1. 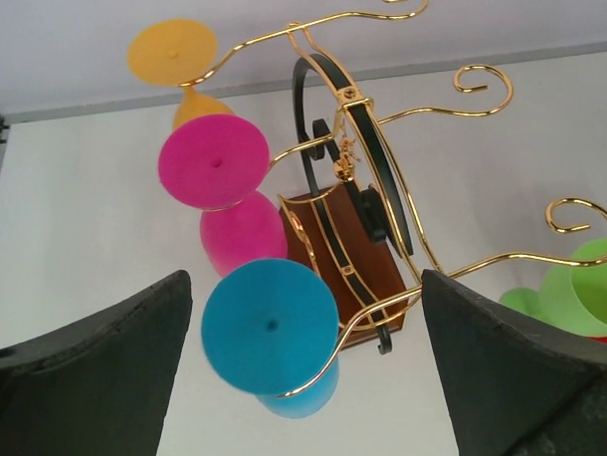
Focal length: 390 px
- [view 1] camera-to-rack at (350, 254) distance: 50.9 centimeters.
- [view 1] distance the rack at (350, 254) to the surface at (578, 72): 51.3 centimeters.
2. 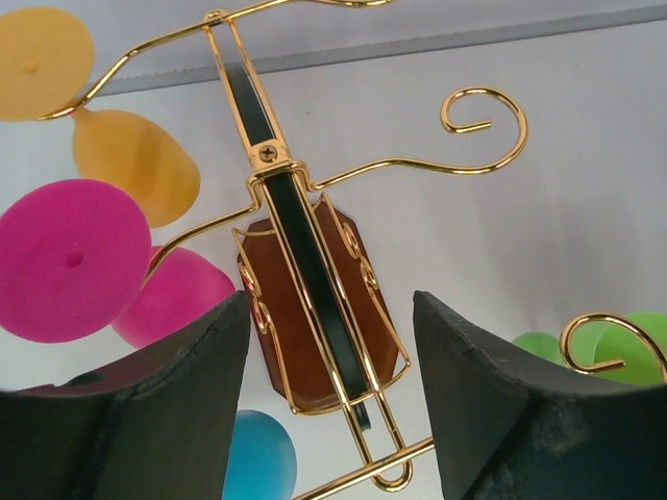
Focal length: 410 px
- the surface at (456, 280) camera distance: 45.5 centimeters.
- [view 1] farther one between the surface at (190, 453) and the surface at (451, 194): The surface at (451, 194).
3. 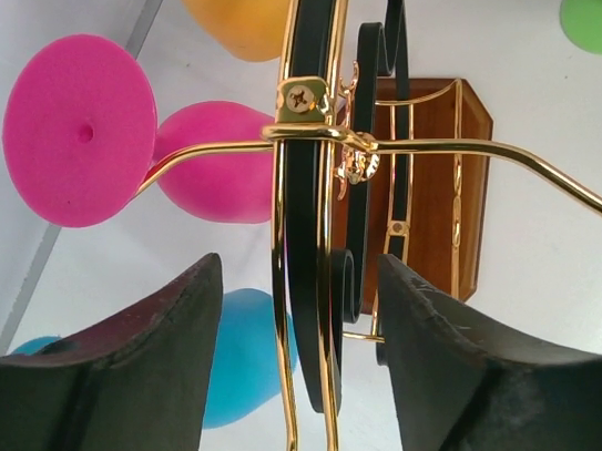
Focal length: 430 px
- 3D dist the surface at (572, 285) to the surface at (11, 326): 66.3 centimeters.
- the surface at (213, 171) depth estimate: 23.9 centimeters.
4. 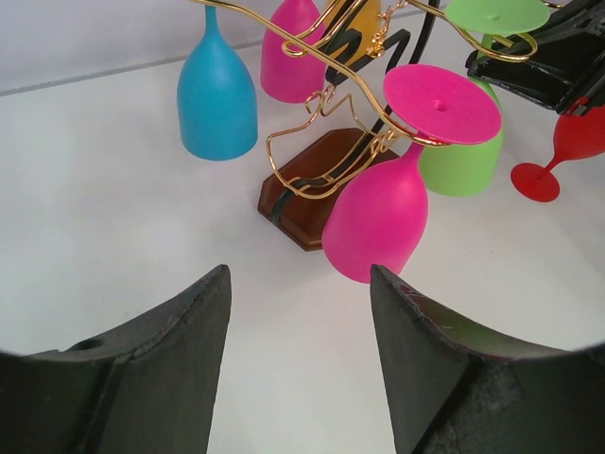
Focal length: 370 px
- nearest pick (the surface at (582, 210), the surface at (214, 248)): The surface at (214, 248).
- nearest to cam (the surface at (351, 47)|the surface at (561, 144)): The surface at (351, 47).
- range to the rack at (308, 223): 47.7 centimeters.
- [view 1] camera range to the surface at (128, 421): 9.8 centimeters.
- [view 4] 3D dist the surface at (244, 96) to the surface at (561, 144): 41.6 centimeters.
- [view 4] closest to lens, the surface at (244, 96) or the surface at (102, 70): The surface at (244, 96).
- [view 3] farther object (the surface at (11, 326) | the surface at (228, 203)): The surface at (11, 326).
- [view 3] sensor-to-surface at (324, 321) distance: 13.2 centimeters.
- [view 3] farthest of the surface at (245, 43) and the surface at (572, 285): The surface at (572, 285).
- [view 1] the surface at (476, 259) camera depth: 51.2 centimeters.
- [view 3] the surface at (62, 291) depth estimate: 54.9 centimeters.
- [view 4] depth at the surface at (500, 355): 6.1 centimeters.
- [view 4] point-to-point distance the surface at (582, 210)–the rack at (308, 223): 41.2 centimeters.
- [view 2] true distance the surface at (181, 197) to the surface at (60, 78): 14.3 centimeters.
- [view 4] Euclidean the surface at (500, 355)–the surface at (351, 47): 30.1 centimeters.
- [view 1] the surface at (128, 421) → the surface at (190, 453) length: 40.7 centimeters.
